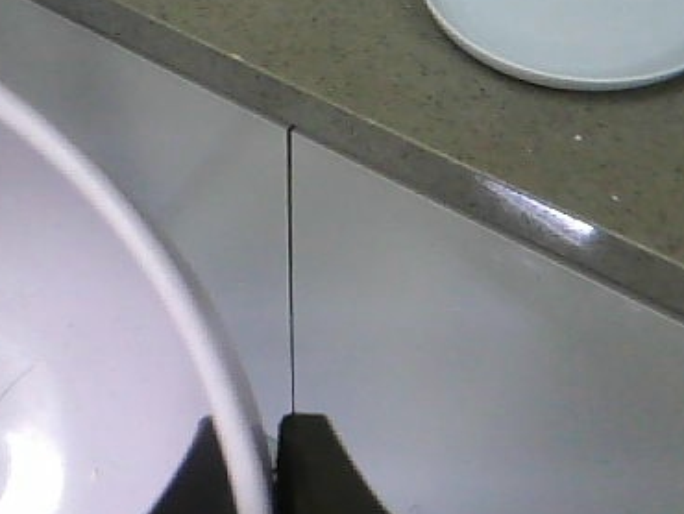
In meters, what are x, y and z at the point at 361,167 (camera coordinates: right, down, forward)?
(0.013, -0.064, 0.651)

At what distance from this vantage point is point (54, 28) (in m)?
0.743

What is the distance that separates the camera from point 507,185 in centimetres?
57.5

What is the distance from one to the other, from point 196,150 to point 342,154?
0.166 metres

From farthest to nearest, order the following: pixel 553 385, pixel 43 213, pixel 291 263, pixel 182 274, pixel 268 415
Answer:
pixel 268 415
pixel 291 263
pixel 553 385
pixel 43 213
pixel 182 274

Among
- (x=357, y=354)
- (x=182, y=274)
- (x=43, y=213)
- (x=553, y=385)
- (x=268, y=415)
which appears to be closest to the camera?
(x=182, y=274)

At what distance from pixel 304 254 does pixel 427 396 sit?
0.190 m

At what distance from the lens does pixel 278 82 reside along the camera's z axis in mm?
621

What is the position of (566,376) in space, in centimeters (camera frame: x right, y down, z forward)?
(16.9, 9.0, 70.7)

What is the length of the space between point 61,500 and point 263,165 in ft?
1.912

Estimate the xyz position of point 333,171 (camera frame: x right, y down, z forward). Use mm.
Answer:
(-7, -64, 674)

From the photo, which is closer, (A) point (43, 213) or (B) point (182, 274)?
(B) point (182, 274)

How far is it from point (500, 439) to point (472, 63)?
37.7cm

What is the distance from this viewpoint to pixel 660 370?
637 millimetres

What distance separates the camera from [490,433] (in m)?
0.850

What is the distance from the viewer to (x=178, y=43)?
652mm

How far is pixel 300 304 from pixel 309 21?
313mm

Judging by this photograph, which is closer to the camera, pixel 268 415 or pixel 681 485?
pixel 681 485

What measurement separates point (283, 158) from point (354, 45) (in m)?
0.111

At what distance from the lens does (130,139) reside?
0.816 m

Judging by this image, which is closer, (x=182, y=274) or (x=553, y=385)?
(x=182, y=274)

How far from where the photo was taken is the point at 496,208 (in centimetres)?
59.4

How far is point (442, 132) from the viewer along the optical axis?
1.951 ft
